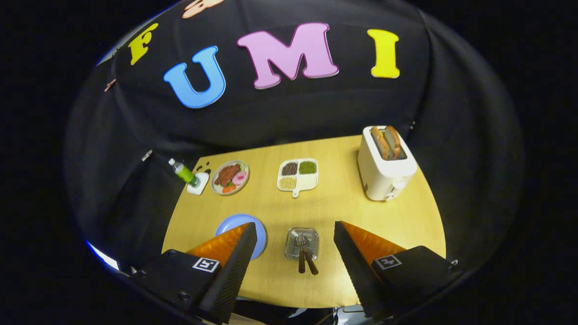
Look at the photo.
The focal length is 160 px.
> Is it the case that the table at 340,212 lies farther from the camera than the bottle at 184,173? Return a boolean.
false
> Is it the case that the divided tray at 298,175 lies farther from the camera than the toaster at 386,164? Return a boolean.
true
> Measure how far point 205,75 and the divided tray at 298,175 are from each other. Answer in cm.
65.7 centimetres
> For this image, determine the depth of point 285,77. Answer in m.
0.578 metres
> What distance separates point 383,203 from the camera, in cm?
42.5 centimetres
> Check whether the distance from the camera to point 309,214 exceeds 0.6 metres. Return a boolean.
false
